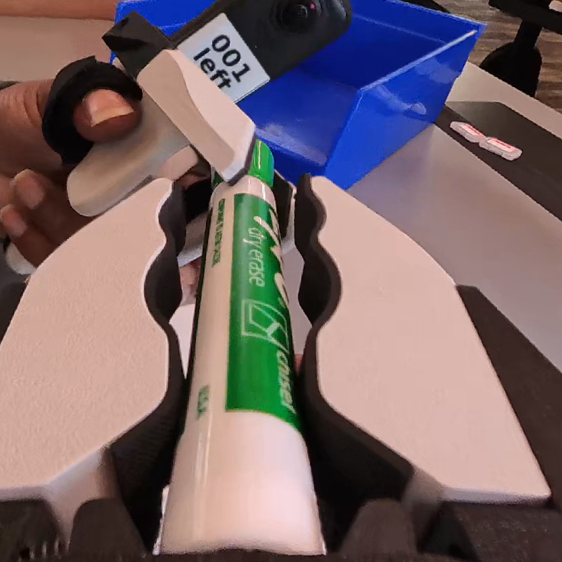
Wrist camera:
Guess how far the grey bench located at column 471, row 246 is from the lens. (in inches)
16.0in

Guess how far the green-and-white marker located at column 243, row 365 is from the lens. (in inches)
3.0in

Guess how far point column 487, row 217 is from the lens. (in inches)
17.3in

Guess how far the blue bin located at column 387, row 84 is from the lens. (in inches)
14.1in

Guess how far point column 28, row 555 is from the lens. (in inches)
2.4in

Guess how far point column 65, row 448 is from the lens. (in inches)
2.7in

